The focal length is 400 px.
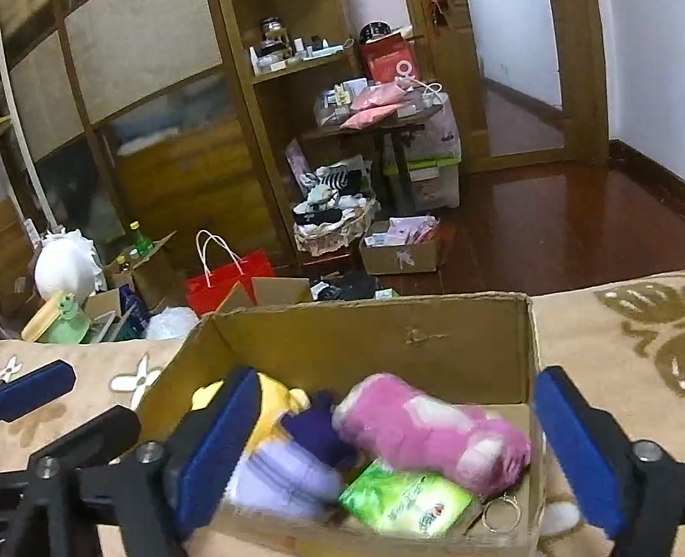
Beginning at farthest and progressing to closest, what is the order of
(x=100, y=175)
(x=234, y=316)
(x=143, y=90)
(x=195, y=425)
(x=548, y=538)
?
(x=100, y=175) → (x=143, y=90) → (x=234, y=316) → (x=548, y=538) → (x=195, y=425)

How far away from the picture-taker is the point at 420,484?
0.697 ft

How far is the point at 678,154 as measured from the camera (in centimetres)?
107.9

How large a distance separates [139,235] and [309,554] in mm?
1215

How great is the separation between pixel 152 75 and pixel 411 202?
1.019 m

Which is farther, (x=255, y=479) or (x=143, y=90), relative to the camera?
(x=143, y=90)

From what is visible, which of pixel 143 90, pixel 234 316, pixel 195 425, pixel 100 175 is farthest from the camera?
pixel 100 175

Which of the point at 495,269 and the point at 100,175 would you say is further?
the point at 100,175

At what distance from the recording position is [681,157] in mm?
1069

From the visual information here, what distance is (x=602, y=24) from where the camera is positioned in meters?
1.273

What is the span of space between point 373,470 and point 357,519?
0.123ft

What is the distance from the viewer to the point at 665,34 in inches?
35.49

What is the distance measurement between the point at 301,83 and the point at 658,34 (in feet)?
4.704

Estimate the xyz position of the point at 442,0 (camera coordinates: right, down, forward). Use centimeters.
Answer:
(39.2, -120.4, 136.7)

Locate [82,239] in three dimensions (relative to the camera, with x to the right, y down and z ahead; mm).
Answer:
(-788, -106, 997)

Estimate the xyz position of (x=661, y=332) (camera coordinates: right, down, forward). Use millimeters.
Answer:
(276, 51, 262)

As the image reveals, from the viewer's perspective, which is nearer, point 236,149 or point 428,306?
point 428,306

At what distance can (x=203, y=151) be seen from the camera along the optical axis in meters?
1.348

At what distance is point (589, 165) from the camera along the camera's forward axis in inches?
64.52

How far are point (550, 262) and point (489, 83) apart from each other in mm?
995

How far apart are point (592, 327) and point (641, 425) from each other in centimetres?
11.3

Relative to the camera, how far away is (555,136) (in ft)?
5.517

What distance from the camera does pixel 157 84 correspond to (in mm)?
1143
